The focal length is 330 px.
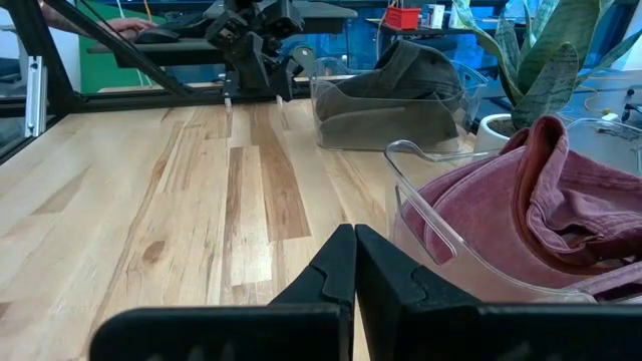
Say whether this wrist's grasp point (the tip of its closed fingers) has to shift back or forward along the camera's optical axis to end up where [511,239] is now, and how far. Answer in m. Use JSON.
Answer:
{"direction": "forward", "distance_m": 0.155}

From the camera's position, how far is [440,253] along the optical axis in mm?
205

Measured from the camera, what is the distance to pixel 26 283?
0.912 feet

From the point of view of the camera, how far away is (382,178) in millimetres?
437

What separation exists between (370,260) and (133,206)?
0.384 metres

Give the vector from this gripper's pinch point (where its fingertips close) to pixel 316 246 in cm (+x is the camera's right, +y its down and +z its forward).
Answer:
(-2.2, 4.6, 21.4)

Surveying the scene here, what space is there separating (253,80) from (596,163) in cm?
43.3

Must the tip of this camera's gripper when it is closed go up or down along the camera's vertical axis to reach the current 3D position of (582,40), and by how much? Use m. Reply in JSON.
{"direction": "up", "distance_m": 0.147}

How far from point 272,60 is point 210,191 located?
9.94 inches

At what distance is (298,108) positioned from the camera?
2.234 feet

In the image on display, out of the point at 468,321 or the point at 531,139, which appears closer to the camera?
the point at 468,321

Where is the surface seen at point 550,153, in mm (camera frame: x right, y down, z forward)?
(199, -24, 287)

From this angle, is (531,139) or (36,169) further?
(36,169)

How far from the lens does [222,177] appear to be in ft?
1.434

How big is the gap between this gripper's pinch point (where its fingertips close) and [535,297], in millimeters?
113

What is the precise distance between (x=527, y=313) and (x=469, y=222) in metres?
0.270

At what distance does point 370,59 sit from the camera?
3.326 m

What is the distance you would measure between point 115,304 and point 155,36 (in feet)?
3.057

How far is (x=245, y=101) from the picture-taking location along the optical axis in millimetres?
723

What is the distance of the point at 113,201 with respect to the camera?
0.387 meters

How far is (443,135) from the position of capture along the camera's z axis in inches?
19.15

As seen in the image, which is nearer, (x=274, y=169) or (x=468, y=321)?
(x=468, y=321)

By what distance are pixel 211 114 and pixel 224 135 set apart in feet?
0.377

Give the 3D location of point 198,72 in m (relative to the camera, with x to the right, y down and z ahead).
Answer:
(-0.403, -0.338, 1.003)

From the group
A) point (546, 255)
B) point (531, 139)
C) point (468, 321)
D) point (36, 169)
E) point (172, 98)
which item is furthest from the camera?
point (172, 98)

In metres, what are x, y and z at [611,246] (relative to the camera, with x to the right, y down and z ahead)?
(0.180, 0.041, 0.203)

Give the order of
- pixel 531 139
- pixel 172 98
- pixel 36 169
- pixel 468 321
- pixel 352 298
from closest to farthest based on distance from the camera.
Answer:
pixel 468 321 → pixel 352 298 → pixel 531 139 → pixel 36 169 → pixel 172 98
